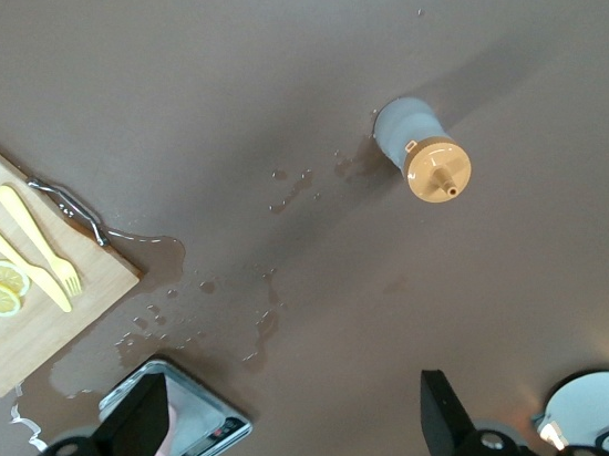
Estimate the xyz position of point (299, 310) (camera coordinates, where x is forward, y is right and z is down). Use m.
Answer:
(0.611, -0.006, 0.117)

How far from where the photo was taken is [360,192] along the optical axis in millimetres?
528

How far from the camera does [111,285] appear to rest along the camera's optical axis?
57.9 centimetres

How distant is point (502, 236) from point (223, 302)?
1.276 feet

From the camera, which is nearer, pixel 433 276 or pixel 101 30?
pixel 101 30

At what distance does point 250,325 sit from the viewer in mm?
626

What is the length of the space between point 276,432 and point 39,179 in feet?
1.726

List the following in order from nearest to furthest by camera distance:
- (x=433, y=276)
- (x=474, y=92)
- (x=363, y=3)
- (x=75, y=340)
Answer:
(x=363, y=3) → (x=474, y=92) → (x=433, y=276) → (x=75, y=340)

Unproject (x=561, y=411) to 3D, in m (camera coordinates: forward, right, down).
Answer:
(0.641, 0.397, 0.283)

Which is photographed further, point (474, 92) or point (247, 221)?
point (247, 221)

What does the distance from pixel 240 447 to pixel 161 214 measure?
0.449 metres

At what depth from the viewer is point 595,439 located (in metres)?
0.578

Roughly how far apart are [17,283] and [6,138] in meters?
0.192

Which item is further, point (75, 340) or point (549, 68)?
point (75, 340)

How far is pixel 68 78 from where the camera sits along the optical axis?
0.477m

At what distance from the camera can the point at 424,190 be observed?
356 mm

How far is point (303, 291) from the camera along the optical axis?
59.6 centimetres

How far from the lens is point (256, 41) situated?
454 millimetres

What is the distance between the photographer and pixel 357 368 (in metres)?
0.658

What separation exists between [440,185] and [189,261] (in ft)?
1.186

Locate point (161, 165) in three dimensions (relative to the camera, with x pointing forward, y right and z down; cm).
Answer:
(51.9, -17.1, -7.5)

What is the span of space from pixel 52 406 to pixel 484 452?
79.6 centimetres

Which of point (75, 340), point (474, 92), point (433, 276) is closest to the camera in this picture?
point (474, 92)
